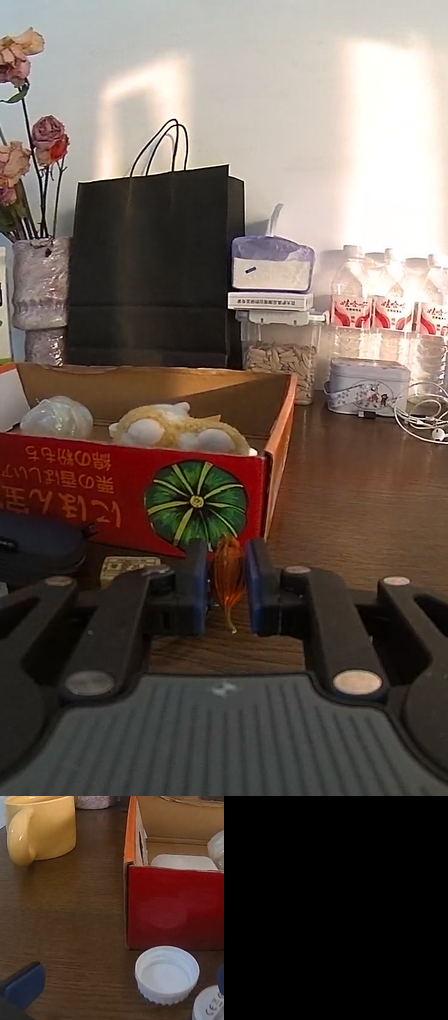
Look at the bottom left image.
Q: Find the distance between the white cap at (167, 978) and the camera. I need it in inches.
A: Depth: 6.3 inches.
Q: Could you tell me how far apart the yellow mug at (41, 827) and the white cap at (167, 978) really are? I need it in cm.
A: That's roughly 23.9 centimeters.
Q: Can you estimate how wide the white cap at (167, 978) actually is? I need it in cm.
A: 4.0 centimeters wide.
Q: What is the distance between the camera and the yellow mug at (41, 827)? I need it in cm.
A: Depth: 30.8 centimeters.
